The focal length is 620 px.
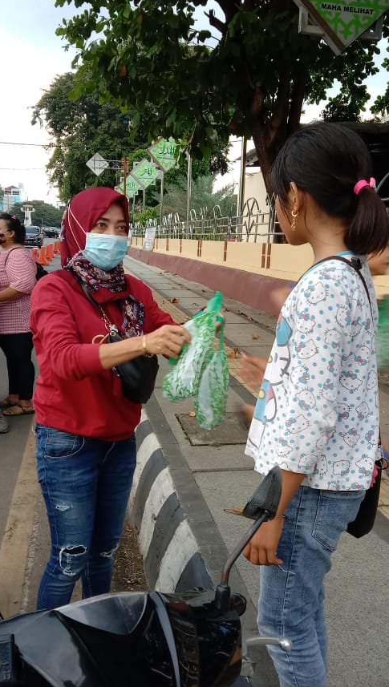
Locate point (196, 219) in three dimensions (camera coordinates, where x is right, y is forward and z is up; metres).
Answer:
(0.08, 19.09, 3.82)

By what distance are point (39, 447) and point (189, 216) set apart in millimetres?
19429

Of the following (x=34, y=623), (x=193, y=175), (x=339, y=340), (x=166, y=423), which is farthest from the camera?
(x=193, y=175)

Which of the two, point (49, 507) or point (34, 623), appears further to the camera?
point (49, 507)

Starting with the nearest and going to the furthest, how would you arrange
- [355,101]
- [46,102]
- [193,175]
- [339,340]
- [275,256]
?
[339,340], [275,256], [355,101], [193,175], [46,102]

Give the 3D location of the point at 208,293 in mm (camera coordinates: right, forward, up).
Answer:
(280, 12661, 1014)

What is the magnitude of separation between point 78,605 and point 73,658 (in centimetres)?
12

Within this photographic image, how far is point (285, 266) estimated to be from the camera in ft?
31.4

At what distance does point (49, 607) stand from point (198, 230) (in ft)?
57.4

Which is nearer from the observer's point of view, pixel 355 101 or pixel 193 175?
pixel 355 101

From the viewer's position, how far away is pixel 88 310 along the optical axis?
210 cm

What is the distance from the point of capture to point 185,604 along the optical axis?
120cm

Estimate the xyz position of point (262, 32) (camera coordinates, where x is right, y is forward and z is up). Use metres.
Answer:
(0.73, 6.64, 3.32)

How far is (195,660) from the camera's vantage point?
3.61 ft

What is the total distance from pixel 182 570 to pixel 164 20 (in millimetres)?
6235

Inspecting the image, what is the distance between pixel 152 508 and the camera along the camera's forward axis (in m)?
3.49

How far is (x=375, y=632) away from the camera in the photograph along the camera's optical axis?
2316 millimetres

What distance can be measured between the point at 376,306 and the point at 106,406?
1.01m

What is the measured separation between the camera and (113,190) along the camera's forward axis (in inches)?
88.8

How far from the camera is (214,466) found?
154 inches

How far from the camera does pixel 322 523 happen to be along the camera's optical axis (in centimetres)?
153

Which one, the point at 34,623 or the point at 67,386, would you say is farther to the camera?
the point at 67,386

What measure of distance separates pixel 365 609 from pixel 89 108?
48315 mm
